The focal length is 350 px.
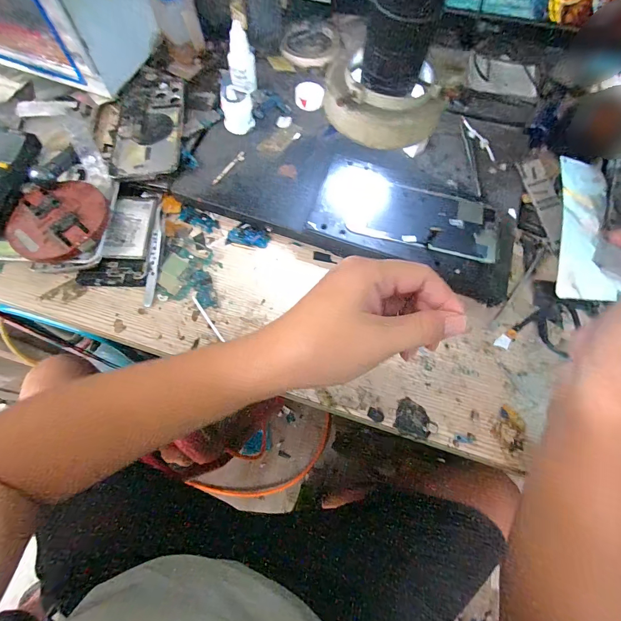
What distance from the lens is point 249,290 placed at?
1.206 ft

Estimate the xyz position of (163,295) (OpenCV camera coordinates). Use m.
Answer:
(-0.151, -0.016, 0.357)

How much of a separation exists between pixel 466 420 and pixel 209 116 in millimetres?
443

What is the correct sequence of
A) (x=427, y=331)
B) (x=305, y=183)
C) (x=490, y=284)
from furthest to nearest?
(x=305, y=183) → (x=490, y=284) → (x=427, y=331)

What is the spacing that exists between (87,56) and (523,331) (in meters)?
0.555

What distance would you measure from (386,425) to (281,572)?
407mm

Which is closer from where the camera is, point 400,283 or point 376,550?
point 400,283

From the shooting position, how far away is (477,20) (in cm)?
42.5

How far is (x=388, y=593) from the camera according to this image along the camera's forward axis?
0.520 meters

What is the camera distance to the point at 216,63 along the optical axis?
0.490 meters

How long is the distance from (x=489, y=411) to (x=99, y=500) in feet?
1.688

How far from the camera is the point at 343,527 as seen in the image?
1.973 feet

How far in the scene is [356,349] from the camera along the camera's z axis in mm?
222

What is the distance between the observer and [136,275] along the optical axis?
0.360 m

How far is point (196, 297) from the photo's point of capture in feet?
1.176

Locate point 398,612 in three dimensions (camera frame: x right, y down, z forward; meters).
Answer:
(0.126, 0.432, 0.495)

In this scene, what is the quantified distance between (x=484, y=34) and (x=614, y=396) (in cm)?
46.1

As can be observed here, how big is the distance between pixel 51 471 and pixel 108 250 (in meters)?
0.210

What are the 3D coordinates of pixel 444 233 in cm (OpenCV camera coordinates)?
(13.6, -7.9, 35.2)

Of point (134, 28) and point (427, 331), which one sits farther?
point (134, 28)

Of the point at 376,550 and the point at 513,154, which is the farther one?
the point at 376,550

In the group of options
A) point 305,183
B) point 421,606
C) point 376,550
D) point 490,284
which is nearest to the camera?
point 490,284

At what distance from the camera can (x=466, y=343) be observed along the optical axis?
1.164 feet
